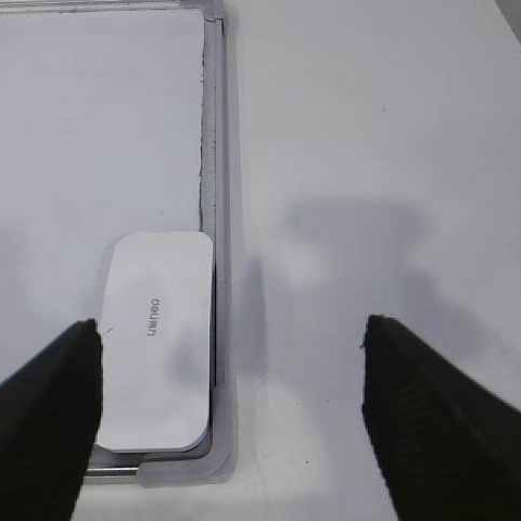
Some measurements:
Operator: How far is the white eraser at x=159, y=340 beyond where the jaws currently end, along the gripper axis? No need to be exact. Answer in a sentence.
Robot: In the pointing direction, the distance still to close between the jaws and the white eraser at x=159, y=340 is 5 in.
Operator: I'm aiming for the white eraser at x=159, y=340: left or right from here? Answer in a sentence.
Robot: From the hand's current position, the white eraser at x=159, y=340 is to the left.
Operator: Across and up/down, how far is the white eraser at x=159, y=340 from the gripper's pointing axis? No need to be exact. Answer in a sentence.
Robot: To line the gripper up with the white eraser at x=159, y=340 in its own frame, it should move 1 in to the left and 4 in down.
